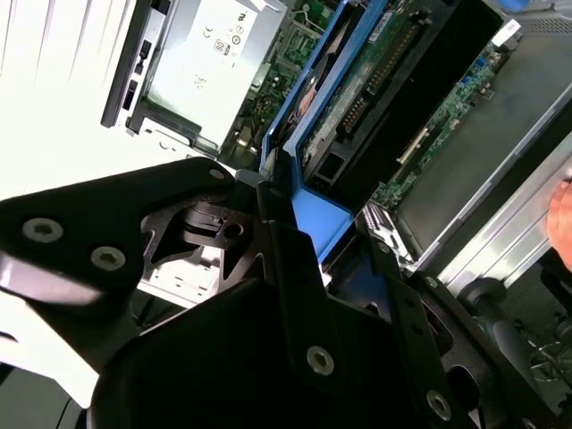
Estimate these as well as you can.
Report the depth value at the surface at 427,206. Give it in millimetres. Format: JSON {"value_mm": 419}
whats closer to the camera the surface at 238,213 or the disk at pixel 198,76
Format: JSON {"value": "surface at 238,213"}
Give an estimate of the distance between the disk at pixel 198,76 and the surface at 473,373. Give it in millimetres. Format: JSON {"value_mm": 284}
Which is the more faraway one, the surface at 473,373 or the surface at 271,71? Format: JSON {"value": "surface at 271,71"}
